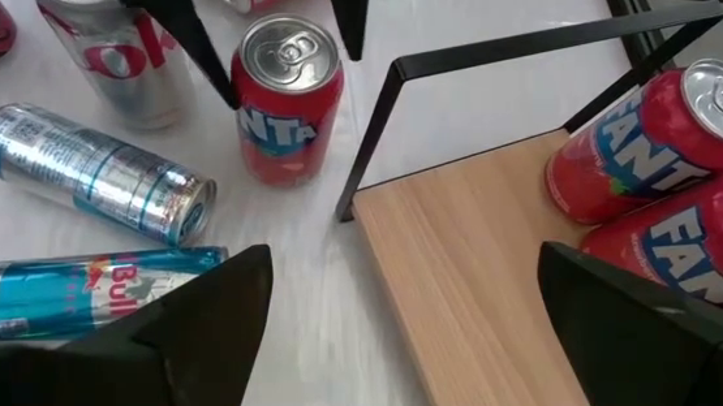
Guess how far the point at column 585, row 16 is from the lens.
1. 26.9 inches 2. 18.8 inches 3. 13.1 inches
2
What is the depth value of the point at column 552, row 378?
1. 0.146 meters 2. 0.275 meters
2
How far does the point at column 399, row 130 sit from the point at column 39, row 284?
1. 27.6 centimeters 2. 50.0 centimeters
1
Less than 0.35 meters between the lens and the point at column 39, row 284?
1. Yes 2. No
1
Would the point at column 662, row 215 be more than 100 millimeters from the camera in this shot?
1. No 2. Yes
2
